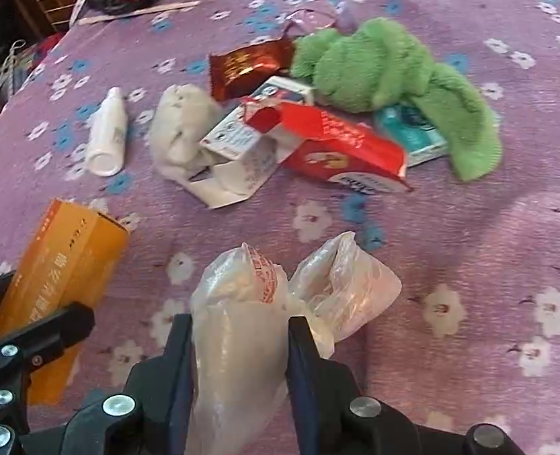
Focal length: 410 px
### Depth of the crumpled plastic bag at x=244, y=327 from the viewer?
roughly 4.9 in

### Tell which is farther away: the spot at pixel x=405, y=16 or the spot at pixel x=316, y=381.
the spot at pixel x=405, y=16

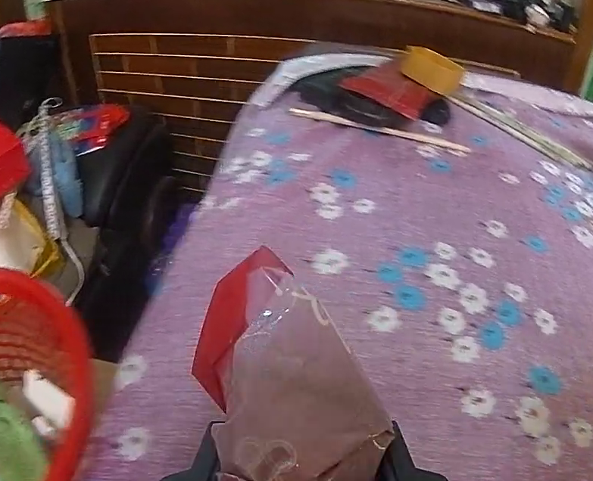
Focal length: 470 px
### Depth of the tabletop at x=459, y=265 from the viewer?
roughly 13.0 in

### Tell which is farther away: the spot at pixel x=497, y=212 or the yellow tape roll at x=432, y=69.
the yellow tape roll at x=432, y=69

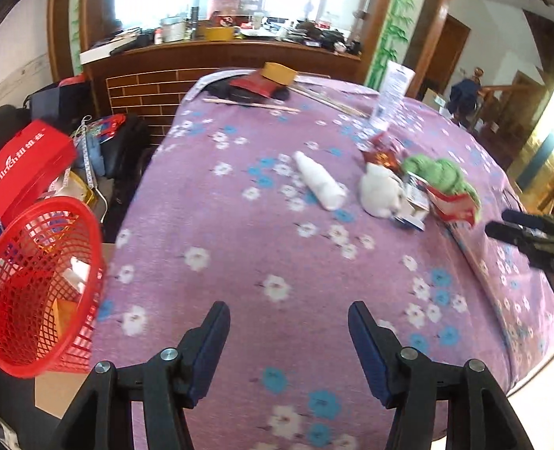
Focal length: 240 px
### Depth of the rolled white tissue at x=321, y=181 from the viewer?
roughly 11.0 in

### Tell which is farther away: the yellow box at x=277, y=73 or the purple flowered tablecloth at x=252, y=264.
the yellow box

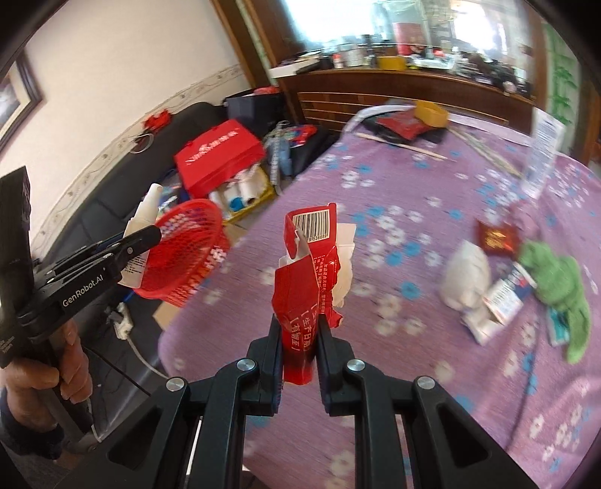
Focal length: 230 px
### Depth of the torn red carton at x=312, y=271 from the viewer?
roughly 4.0 in

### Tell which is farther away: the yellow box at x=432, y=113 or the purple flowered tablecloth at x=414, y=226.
the yellow box

